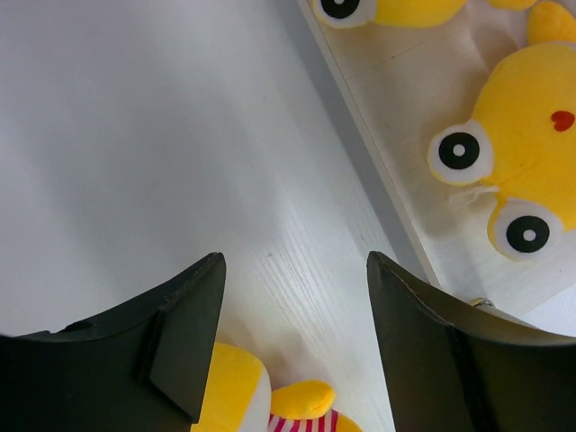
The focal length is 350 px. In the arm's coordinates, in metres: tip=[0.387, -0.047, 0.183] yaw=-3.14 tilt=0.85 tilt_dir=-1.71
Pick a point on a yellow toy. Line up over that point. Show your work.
Yellow toy: pixel (340, 13)
Where the gripper would land: (268, 233)
Offset right in the picture ≈ 0.042 m
Offset up in the picture ≈ 0.149 m
Picture right, in the arm's axes = (cos(yaw), sin(yaw)) = (cos(-3.14), sin(-3.14)) = (-1.000, -0.002)
Picture up, in the arm's axes = (-sin(yaw), cos(yaw)) = (0.002, -1.000)
Move = offset right × picture right + offset up × picture up = 0.042 × (-1.000, -0.002) + 0.149 × (0.002, -1.000) = (-0.042, -0.149) m
Target = tip + move = (0.387, -0.047) + (-0.042, -0.149) = (0.345, -0.196) m
Length of the move = √((-0.042)² + (-0.149)²) = 0.155 m
Lined up before moving (within 0.02 m)? 0.155 ≥ 0.02, so no
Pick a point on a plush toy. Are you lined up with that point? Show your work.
Plush toy: pixel (240, 404)
Where the gripper would land: (268, 233)
Offset right in the picture ≈ -0.024 m
Offset up in the picture ≈ -0.114 m
Picture right, in the arm's axes = (cos(yaw), sin(yaw)) = (cos(-3.14), sin(-3.14)) = (-1.000, -0.002)
Picture up, in the arm's axes = (-sin(yaw), cos(yaw)) = (0.002, -1.000)
Move = offset right × picture right + offset up × picture up = -0.024 × (-1.000, -0.002) + (-0.114) × (0.002, -1.000) = (0.024, 0.114) m
Target = tip + move = (0.387, -0.047) + (0.024, 0.114) = (0.411, 0.067) m
Length of the move = √(0.024² + 0.114²) = 0.116 m
Lined up (within 0.02 m)? 0.116 ≥ 0.02, so no
